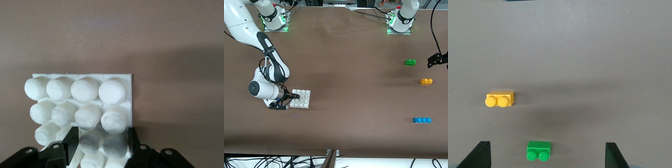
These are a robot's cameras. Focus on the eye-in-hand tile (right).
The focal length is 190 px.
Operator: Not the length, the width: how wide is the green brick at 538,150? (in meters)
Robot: 0.065
